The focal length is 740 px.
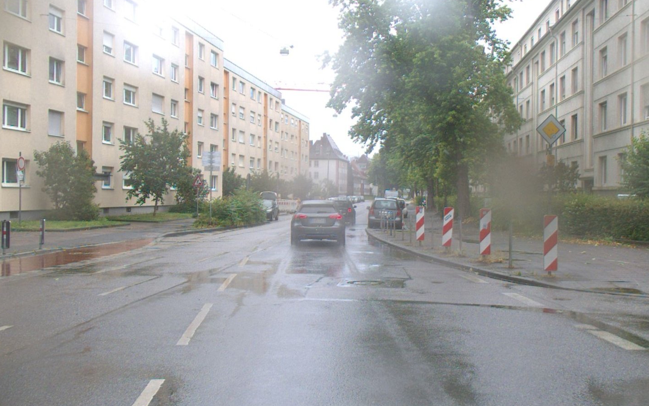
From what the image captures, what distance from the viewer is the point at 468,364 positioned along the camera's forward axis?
549 inches

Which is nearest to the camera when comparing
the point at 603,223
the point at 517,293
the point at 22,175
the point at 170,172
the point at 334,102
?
the point at 517,293

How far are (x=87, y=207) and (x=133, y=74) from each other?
14.7 metres

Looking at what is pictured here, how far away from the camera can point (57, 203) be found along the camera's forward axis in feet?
129

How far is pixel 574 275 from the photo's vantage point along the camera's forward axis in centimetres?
1370

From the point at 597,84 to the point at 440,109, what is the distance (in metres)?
11.2

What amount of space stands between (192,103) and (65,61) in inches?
853

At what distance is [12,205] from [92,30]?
13222mm

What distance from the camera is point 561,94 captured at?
5364cm

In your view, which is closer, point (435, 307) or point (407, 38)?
point (435, 307)

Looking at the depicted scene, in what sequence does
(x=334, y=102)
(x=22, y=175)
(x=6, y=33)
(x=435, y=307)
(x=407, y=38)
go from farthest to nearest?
(x=334, y=102), (x=407, y=38), (x=6, y=33), (x=22, y=175), (x=435, y=307)

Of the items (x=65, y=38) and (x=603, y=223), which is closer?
(x=603, y=223)

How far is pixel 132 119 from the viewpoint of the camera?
51272mm

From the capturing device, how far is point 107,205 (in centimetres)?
4762

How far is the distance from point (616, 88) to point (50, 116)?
103ft

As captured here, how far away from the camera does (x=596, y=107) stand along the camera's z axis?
144ft

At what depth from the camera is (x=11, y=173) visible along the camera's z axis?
38212 mm

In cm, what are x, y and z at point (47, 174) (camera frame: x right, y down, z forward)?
(-1439, -142, 3826)

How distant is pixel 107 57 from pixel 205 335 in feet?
140

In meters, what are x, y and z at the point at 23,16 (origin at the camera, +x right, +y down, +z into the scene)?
(-15.71, -9.27, 38.33)

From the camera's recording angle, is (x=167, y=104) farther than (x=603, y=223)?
Yes

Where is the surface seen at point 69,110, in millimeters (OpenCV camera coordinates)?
(-14730, -5091, 42643)

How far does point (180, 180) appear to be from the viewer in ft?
163
